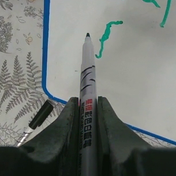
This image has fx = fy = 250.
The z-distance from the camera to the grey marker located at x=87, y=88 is 149 mm.
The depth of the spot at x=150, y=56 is 243 mm.
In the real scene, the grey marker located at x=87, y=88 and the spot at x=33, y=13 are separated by 257 mm, point to point.
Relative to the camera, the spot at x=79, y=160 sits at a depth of 106 mm.
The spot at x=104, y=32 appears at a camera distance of 240 mm.
